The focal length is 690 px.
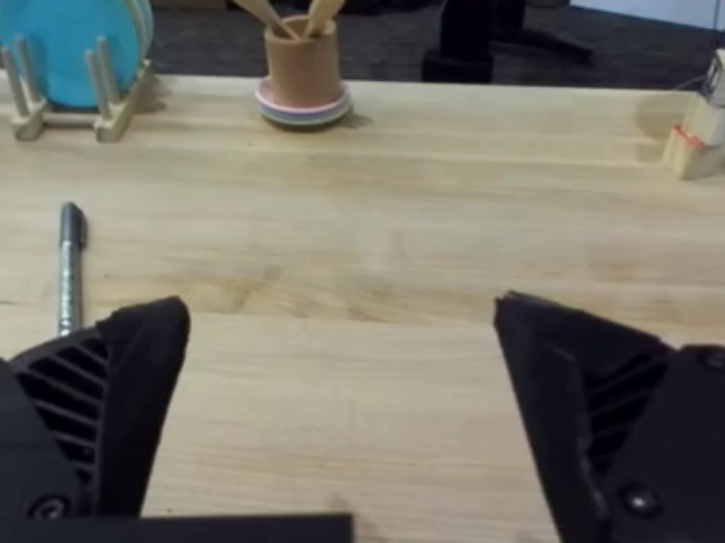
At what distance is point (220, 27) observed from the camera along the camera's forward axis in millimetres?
2971

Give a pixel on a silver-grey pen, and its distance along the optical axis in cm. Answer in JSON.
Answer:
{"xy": [72, 269], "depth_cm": 42.1}

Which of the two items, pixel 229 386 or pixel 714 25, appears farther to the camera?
pixel 714 25

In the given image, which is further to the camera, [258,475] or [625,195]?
[625,195]

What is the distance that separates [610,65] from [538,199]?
2432 millimetres

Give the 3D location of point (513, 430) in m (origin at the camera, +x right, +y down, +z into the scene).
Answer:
(0.075, 0.079, 0.349)

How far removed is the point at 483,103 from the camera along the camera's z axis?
2.012ft

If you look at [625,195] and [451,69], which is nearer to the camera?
[625,195]

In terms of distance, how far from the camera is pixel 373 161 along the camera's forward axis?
0.536 meters

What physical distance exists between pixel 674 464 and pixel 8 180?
0.512 metres

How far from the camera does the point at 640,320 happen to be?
410 mm

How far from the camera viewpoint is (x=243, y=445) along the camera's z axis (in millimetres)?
337

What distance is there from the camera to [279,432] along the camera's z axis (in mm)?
344

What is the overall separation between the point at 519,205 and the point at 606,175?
3.29 inches

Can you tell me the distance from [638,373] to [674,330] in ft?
0.954

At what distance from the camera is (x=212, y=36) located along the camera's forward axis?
2896 mm

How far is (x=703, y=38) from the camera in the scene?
287.0cm

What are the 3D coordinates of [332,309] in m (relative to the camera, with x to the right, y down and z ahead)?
(-0.018, 0.022, 0.411)
